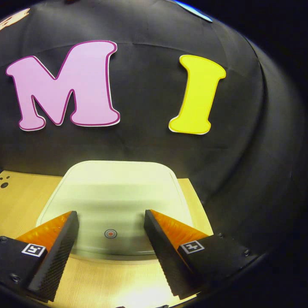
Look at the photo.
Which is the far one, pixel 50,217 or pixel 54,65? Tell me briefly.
The farther one is pixel 54,65.
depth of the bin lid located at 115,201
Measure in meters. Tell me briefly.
The bin lid located at 115,201 sits about 0.173 m away.
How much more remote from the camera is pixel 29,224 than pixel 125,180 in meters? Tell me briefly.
Roughly 0.053 m farther from the camera.
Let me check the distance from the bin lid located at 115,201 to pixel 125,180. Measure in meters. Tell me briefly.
Approximately 0.052 m.
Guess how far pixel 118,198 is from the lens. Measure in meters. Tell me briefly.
Around 0.179 m.
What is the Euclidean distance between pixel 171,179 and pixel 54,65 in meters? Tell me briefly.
Estimated: 0.416 m.
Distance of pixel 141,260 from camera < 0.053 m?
no
